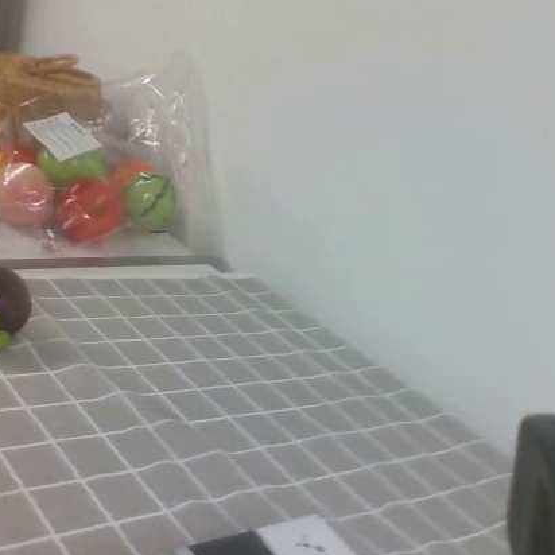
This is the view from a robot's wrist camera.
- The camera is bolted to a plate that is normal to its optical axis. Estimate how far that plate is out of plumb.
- 17 degrees.
